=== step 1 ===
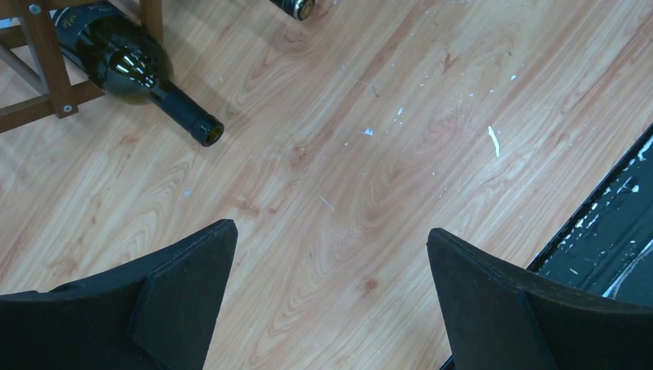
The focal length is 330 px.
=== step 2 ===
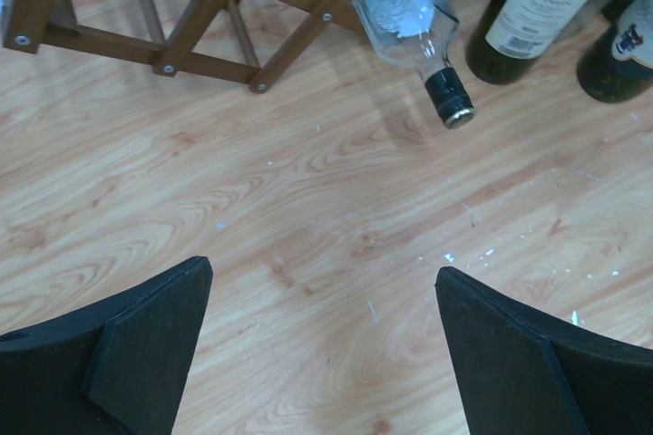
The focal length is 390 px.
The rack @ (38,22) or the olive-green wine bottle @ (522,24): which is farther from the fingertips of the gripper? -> The olive-green wine bottle
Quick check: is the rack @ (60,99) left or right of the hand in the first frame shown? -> Left
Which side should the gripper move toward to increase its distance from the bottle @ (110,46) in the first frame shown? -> Right
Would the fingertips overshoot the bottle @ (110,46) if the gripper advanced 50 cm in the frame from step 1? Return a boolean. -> True
